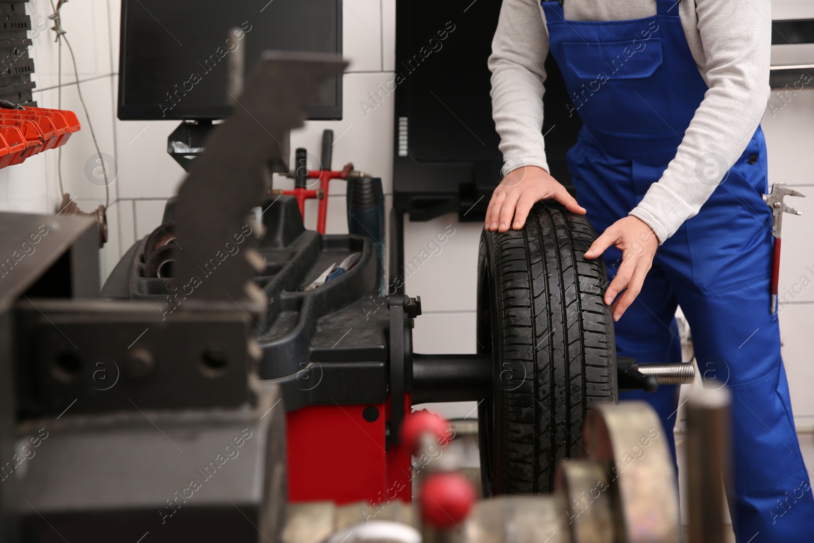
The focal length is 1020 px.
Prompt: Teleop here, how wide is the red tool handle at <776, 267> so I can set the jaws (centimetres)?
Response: 1.7 cm

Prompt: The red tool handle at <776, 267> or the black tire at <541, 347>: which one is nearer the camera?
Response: The black tire

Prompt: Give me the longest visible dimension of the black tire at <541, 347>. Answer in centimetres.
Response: 56.5 cm

